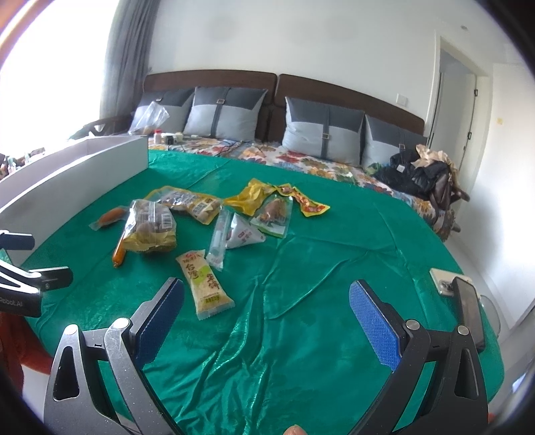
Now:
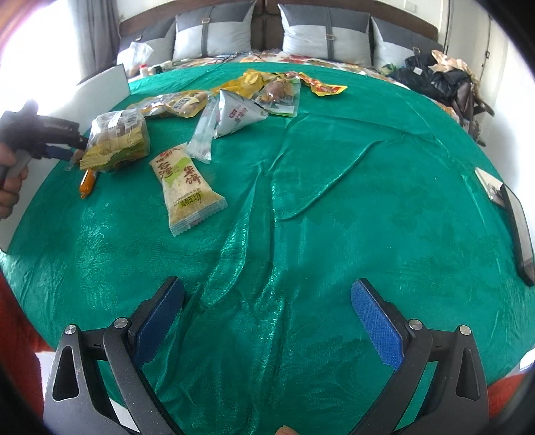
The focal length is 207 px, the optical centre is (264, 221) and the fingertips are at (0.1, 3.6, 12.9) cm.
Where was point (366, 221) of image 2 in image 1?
[322, 323]
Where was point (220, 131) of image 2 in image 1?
[229, 244]
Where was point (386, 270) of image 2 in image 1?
[332, 353]
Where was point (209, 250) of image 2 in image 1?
[222, 332]
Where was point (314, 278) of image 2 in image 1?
[286, 355]
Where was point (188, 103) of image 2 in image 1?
[205, 210]
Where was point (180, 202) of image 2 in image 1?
[205, 299]
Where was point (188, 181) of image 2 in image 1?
[210, 285]
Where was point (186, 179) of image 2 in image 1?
[209, 284]
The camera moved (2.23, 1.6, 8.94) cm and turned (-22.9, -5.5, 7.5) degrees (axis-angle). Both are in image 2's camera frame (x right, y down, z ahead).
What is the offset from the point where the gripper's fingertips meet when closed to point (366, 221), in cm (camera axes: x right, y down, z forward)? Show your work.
Match in image 1: (322, 323)
Lens distortion: too large to triangulate
Depth by eye ~ 13.8 cm
Right of the camera ~ 7.4 cm
Down from the camera ~ 0.0 cm
From the fingertips = (right, down, depth) - fingertips = (7.4, 0.0, 13.8) - (0.1, 3.6, 12.9) = (7.3, -3.6, 0.9) cm
Would the fingertips close on that exact spot? no
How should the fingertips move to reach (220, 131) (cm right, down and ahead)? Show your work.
Match in image 1: (229, 244)
Lens distortion: too large to triangulate
Depth by eye ~ 20.1 cm
Right of the camera ~ -4.7 cm
Down from the camera ~ -9.6 cm
From the fingertips = (right, down, depth) - fingertips = (-4.7, -9.6, 20.1) - (0.1, 3.6, 12.9) = (-4.8, -13.2, 7.2) cm
Would the fingertips close on that exact spot? no
